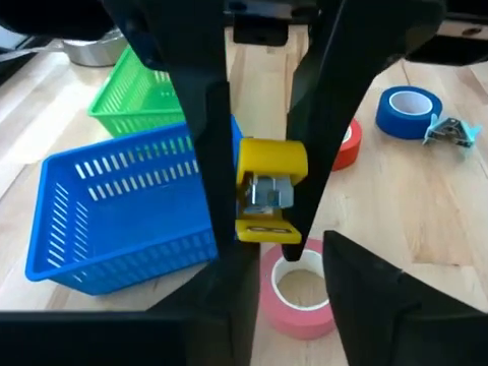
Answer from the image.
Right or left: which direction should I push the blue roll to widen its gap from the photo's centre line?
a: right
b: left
a
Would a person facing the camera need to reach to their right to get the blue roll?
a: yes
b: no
b
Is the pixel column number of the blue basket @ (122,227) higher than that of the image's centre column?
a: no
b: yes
a
